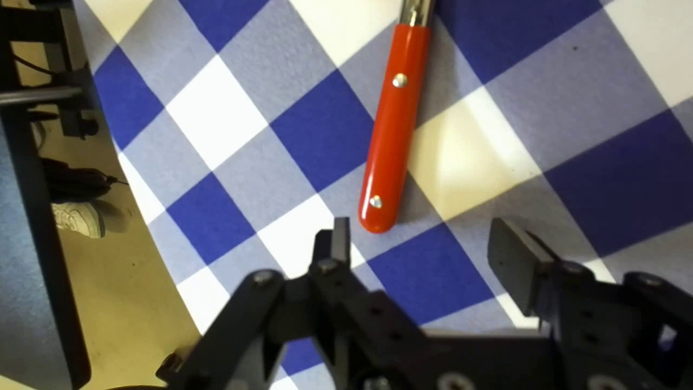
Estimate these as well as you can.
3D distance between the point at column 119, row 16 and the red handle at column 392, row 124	15.3 centimetres
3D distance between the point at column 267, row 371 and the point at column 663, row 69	16.1 centimetres
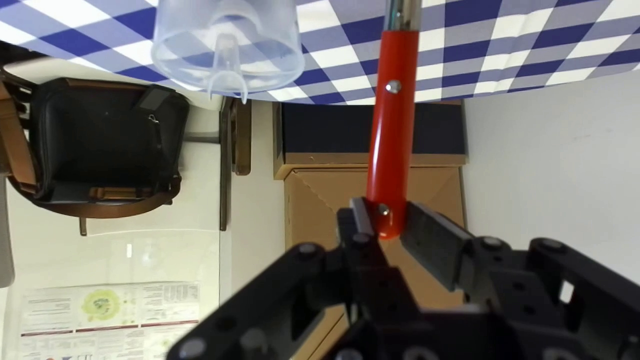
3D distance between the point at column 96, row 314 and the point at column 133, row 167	64.7 centimetres
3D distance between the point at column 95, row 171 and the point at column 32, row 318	73.6 centimetres
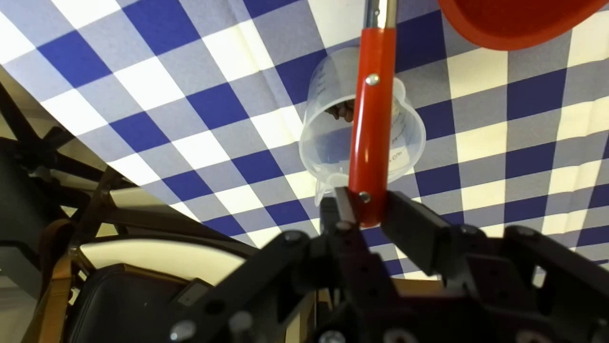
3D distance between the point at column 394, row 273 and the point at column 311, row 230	16.5 centimetres
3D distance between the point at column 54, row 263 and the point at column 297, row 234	92.2 centimetres
